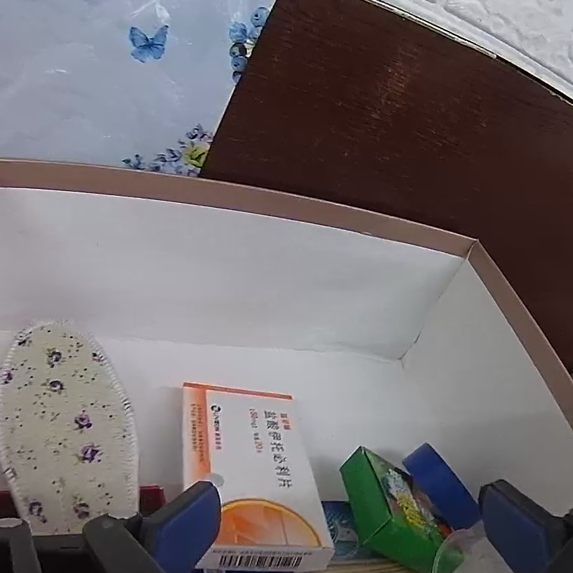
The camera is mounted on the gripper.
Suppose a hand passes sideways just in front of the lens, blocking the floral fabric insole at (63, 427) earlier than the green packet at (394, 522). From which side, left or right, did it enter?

Left

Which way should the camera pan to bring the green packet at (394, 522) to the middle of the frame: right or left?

Right

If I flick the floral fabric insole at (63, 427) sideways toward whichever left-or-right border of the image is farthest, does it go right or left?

Right

